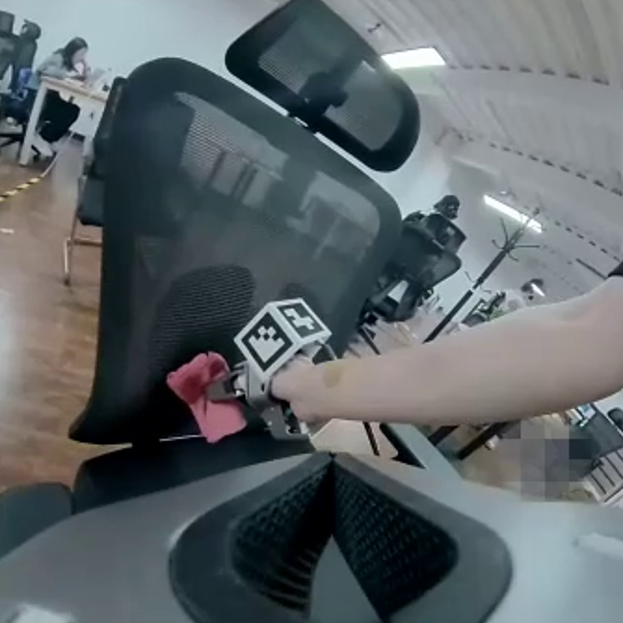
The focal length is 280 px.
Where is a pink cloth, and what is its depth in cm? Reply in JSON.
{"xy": [218, 419], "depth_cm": 36.9}
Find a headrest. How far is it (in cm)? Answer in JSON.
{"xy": [363, 92], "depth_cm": 38.5}
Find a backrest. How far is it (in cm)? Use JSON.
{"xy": [231, 211], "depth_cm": 35.0}
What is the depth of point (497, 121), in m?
2.741
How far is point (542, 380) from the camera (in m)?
0.202
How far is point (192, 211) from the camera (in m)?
0.317
